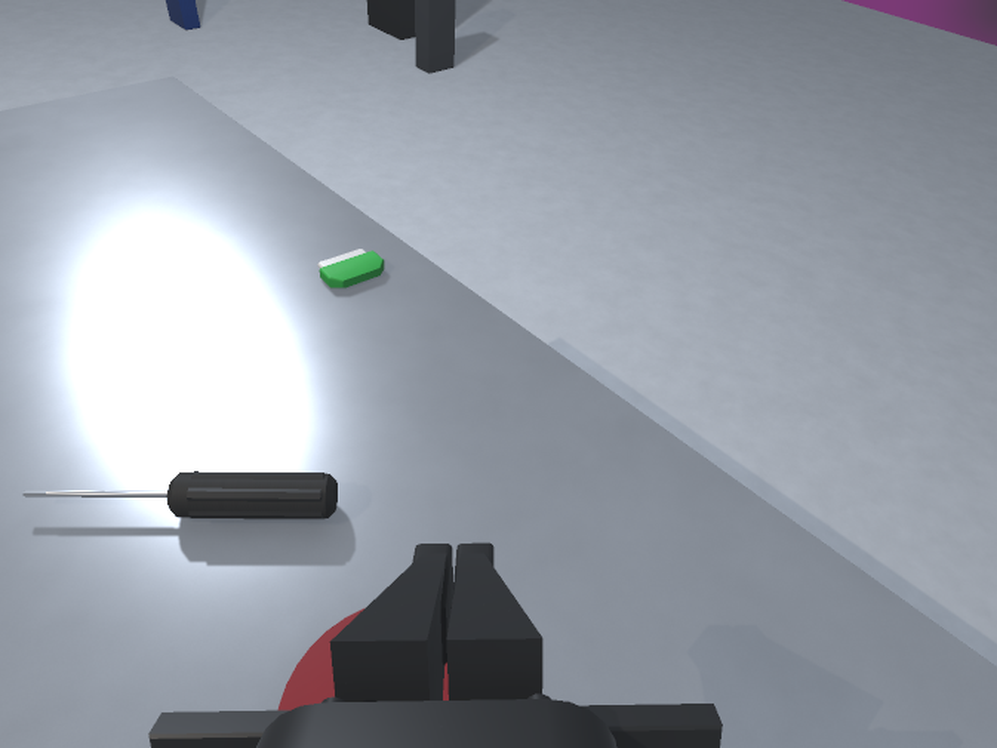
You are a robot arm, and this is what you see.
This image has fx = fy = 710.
[request] Estimate how much forward motion is left before the fingertips draw level with the plug. [m]
[reply] 0.314
[request] Estimate how much forward motion is left before the fingertips draw level with the screwdriver. [m]
[reply] 0.133
[request] Estimate how much forward motion is left before the fingertips draw level with the surface at (x=452, y=480). [m]
[reply] 0.170
